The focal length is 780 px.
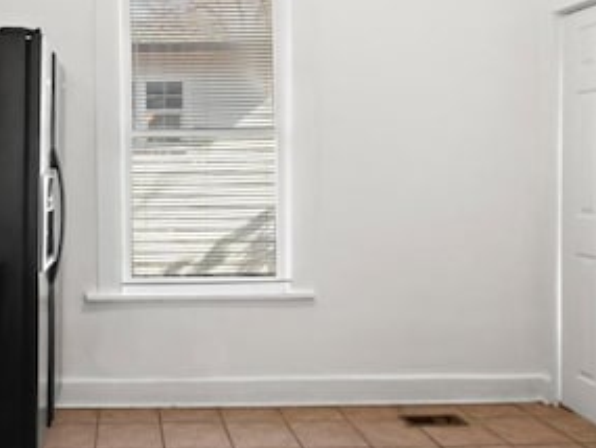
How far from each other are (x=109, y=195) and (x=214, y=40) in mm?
970

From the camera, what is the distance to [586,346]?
414cm

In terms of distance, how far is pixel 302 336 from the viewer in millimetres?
4172

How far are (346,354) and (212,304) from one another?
2.45 feet

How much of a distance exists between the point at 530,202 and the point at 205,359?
1.87 m

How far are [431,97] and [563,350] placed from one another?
4.76 feet

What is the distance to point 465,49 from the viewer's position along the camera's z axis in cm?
423

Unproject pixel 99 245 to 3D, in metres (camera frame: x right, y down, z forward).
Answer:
(-1.01, 0.11, 3.91)

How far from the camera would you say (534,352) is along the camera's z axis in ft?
14.4

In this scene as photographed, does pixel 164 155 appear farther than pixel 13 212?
Yes

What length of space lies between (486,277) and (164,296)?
168cm

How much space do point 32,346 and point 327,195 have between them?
1825 millimetres

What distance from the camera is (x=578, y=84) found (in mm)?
4144

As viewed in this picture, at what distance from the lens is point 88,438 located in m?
3.52

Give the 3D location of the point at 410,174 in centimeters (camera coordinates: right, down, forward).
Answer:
(57, -26, 422)

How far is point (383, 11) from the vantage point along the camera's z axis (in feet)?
13.6

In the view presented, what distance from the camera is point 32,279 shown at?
2.84 m

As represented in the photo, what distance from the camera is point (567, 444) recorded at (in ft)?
12.4

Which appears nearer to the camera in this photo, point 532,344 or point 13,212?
point 13,212

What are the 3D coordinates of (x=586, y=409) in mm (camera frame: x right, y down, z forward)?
(1359, 882, 4151)
